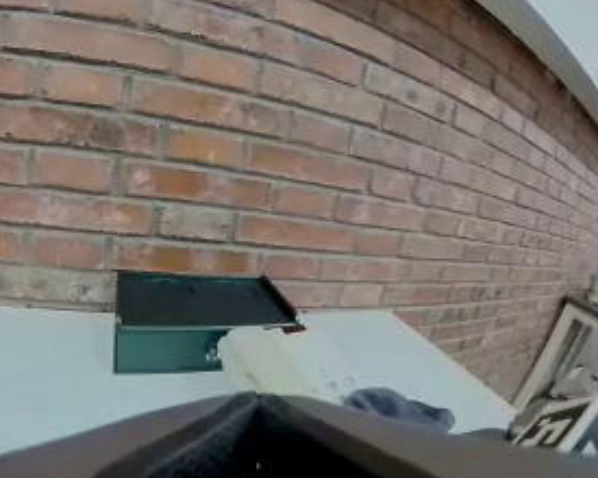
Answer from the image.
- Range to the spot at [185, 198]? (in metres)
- 0.465 metres
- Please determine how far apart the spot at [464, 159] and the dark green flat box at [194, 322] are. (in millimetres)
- 661 millimetres
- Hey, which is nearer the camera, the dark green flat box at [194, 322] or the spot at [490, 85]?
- the dark green flat box at [194, 322]
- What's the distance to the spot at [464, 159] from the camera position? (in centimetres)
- 70.7 centimetres
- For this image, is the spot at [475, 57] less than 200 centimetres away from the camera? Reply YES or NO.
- YES
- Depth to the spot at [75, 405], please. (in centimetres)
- 29.0 centimetres
